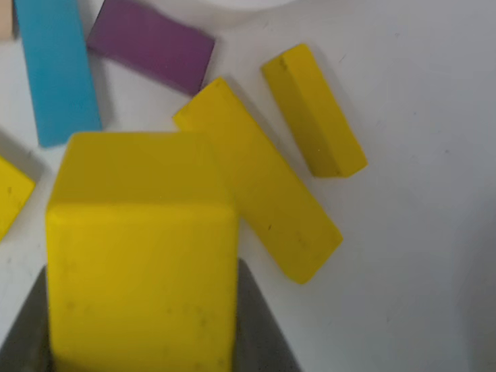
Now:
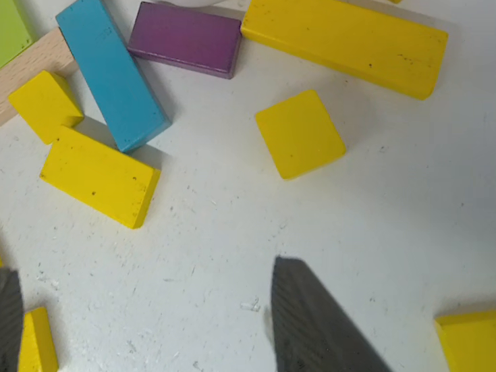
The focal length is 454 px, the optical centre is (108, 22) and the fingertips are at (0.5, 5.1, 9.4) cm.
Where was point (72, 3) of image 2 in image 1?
out of view
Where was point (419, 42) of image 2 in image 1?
[318, 231]
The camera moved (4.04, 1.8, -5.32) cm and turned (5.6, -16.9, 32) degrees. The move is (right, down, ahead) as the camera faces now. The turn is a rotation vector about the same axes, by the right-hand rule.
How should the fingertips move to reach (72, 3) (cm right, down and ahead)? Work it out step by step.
Same point in image 1: out of view, so can't triangulate
Depth ≈ 27.9 cm
Right of the camera = (x - centre x) · depth / focal length = (72 - 108) · 27.9 / 454 = -2.2 cm
Down from the camera = (y - centre y) · depth / focal length = (3 - 22) · 27.9 / 454 = -1.2 cm
From the fingertips = (right, down, depth) - fingertips = (-2.2, -1.2, 27.9) - (0.5, 5.1, 9.4) = (-2.7, -6.3, 18.5) cm
Would the fingertips close on that exact spot? no
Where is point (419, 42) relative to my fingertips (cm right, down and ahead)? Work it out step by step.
Same point in image 1: (318, 231)
Lens distortion: small
Without the rotation = (318, 231) rotated by (-5.6, 16.9, -32) degrees = (651, 113)
Shift in x = 651 - 419 = 232 px
Pixels from centre = 651 - 108 = 543 px
Depth = (focal length · move right - pixels from centre · move ahead) / shift = (454 · 4.04 - 543 · (-5.32)) / 232 = (1834.16 - (-2888.76)) / 232 = 4722.92 / 232 = 20.4 cm
Right of the camera = (x - centre x) · depth / focal length = (419 - 108) · 20.4 / 454 = 14.0 cm
Down from the camera = (y - centre y) · depth / focal length = (42 - 22) · 20.4 / 454 = 0.9 cm
From the fingertips = (right, down, depth) - fingertips = (14.0, 0.9, 20.4) - (0.5, 5.1, 9.4) = (13.5, -4.2, 11.0) cm
Would the fingertips close on that exact spot? no
